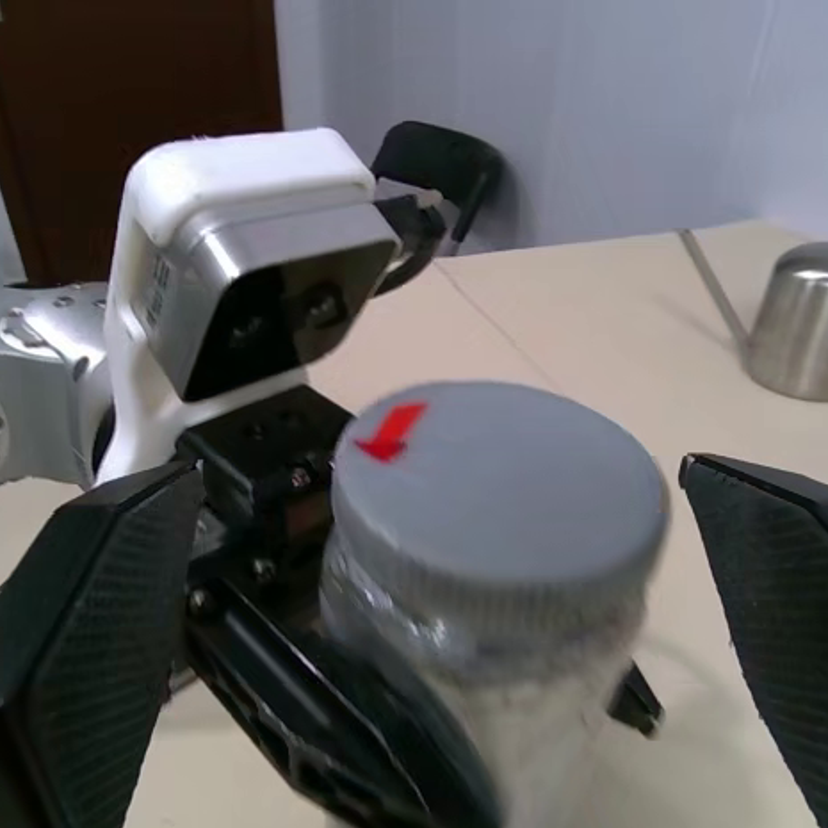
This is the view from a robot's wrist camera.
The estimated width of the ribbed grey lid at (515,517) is 5cm.
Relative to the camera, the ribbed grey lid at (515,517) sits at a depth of 9cm.
